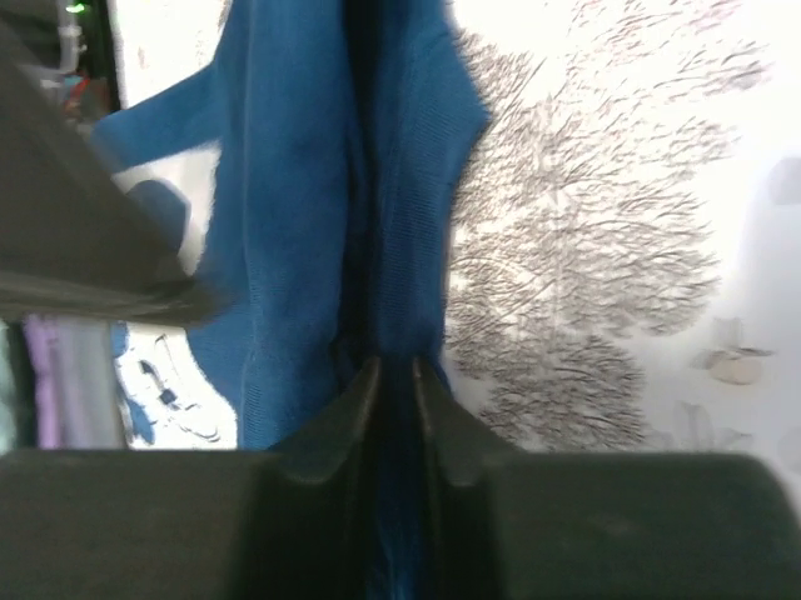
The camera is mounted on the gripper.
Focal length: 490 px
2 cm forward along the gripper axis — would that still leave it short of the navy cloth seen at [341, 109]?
Yep
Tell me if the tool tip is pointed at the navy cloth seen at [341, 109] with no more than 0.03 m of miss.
Nope
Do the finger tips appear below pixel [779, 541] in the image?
Nope
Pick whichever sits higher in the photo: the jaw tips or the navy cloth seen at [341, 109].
The navy cloth seen at [341, 109]
